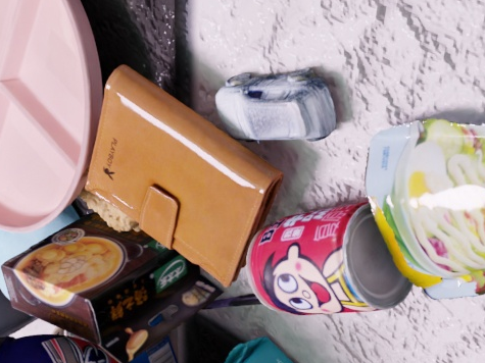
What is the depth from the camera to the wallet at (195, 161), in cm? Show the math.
Edge pixels: (98, 121), (258, 231)
Actual size across the line of sight ≈ 13.1 cm
Size in pixels = √((258 − 98)² + (231 − 121)²) = 194 px
Focal length ≈ 940 px
Distance from the camera = focal length × actual size / size in pixels = 940 × 13.1 / 194 = 63.5 cm
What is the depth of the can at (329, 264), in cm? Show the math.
Edge pixels: (249, 282), (411, 282)
Actual size across the line of sight ≈ 10.2 cm
Size in pixels = 411 − 249 = 162 px
Distance from the camera = focal length × actual size / size in pixels = 940 × 10.2 / 162 = 59.2 cm
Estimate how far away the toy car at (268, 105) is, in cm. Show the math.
Edge pixels: (215, 105), (335, 105)
Actual size across the line of sight ≈ 7.4 cm
Size in pixels = 335 − 215 = 120 px
Distance from the camera = focal length × actual size / size in pixels = 940 × 7.4 / 120 = 58.0 cm
